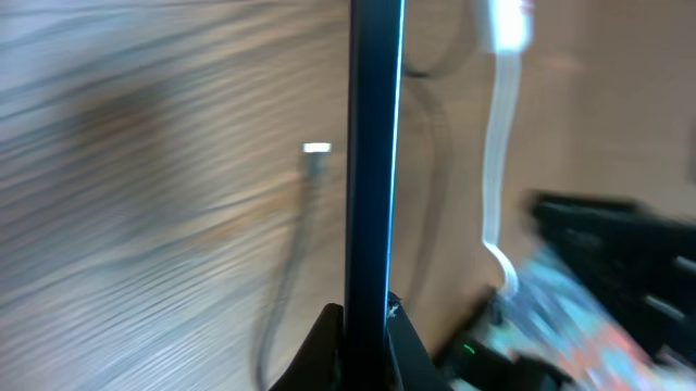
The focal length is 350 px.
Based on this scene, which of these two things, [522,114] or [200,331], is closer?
[200,331]

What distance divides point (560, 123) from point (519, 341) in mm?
781

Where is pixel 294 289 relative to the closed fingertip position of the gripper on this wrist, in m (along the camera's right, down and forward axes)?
(-0.047, 0.048, 0.216)

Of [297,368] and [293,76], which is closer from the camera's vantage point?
[297,368]

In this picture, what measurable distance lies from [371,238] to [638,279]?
176mm

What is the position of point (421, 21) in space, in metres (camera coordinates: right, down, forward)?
(0.073, -0.177, 0.355)

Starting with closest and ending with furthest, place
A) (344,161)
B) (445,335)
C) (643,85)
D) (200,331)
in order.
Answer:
1. (200,331)
2. (344,161)
3. (445,335)
4. (643,85)

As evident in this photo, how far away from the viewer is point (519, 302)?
1.12m

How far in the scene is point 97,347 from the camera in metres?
0.21

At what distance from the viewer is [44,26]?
0.16 metres

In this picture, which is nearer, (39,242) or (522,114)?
(39,242)

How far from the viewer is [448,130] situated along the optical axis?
0.44 metres

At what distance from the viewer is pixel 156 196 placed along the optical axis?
8.44 inches

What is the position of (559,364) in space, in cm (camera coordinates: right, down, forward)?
(67.3, 53.8, 111.8)

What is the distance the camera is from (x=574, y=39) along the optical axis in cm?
70.3

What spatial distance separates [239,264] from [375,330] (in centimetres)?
21.0

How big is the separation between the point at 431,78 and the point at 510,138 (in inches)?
10.26

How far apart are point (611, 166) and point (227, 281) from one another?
0.88 m

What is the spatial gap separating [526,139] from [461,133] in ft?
0.80

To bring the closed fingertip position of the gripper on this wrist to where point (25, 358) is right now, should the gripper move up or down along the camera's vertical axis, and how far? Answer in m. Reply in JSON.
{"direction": "down", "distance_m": 0.053}

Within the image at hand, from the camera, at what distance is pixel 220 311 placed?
0.864 feet

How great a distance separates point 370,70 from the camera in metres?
0.07

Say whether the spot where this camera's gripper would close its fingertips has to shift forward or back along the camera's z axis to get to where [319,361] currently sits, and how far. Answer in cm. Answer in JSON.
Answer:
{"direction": "back", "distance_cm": 3.1}

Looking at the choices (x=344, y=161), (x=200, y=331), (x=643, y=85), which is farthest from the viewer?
(x=643, y=85)

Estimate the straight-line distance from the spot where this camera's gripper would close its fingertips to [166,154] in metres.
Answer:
0.17

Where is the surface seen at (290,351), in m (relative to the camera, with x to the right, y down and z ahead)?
(-0.054, 0.143, 0.326)

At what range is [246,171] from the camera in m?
0.25
